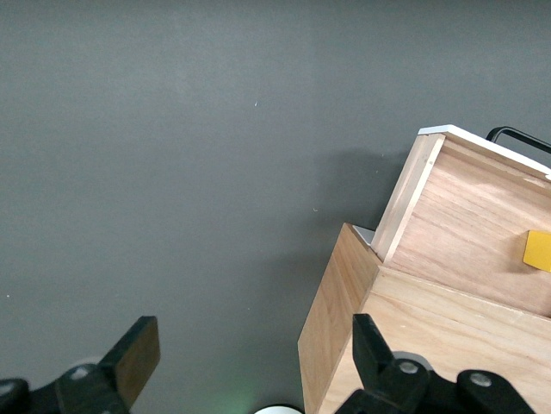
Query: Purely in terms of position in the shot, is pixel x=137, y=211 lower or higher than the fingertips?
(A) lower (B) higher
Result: B
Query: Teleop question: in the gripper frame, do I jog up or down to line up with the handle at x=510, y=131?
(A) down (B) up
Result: B
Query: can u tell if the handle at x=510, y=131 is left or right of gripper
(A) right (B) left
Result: A
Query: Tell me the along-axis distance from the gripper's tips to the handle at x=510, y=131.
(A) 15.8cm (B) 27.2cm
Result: B
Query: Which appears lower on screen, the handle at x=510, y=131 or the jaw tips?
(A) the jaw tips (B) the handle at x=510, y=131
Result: A
